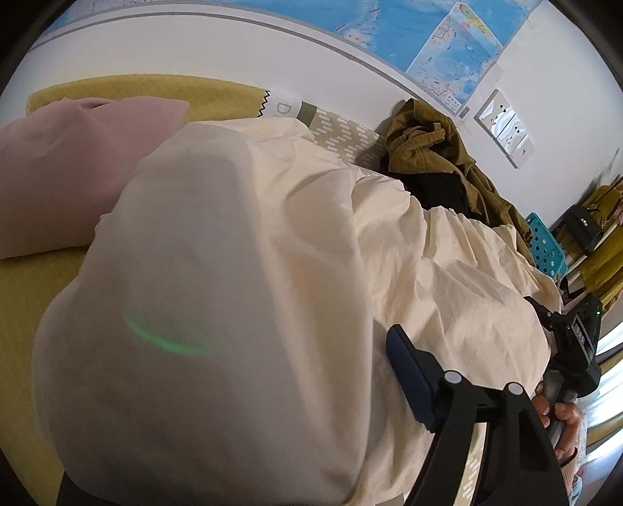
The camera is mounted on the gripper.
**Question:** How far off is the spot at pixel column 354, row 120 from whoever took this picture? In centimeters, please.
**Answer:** roughly 32 cm

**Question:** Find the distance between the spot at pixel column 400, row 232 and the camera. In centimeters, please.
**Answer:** roughly 16 cm

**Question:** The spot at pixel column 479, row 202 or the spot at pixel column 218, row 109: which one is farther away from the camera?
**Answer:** the spot at pixel column 479, row 202

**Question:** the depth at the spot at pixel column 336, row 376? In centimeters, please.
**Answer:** roughly 8 cm

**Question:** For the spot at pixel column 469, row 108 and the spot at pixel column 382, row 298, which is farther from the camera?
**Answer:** the spot at pixel column 469, row 108

